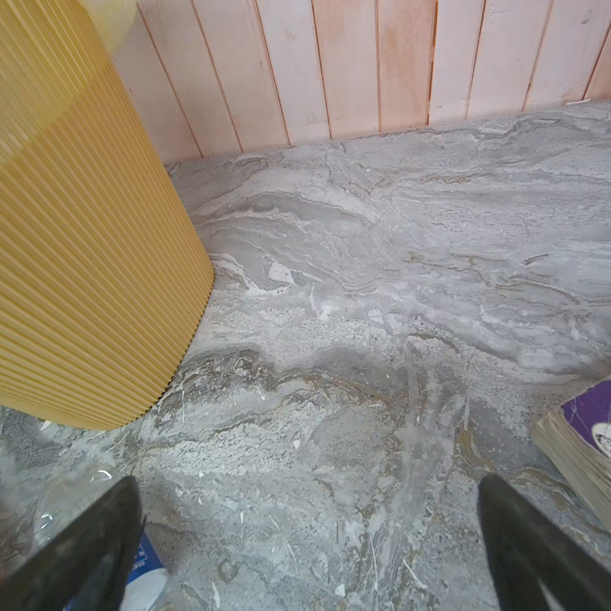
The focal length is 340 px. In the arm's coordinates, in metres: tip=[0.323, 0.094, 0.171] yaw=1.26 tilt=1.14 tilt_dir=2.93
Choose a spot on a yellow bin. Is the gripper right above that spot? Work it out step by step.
Yellow bin: pixel (27, 270)
Where the gripper would land: (360, 542)
Gap right in the image ≈ -0.150 m
Gap up in the image ≈ 0.107 m
Image right, in the arm's axes = (cos(yaw), sin(yaw)) = (cos(1.26), sin(1.26)) = (0.306, 0.952)
Image up, in the arm's axes = (-sin(yaw), cos(yaw)) = (-0.952, 0.306)
Move = gap right × image right + gap up × image up = -0.150 × (0.306, 0.952) + 0.107 × (-0.952, 0.306) = (-0.148, -0.110) m
Target = tip + move = (0.323, 0.094) + (-0.148, -0.110) = (0.175, -0.016) m
Length of the move = √((-0.148)² + (-0.110)²) = 0.184 m
Lined up (within 0.02 m)? 0.184 ≥ 0.02, so no
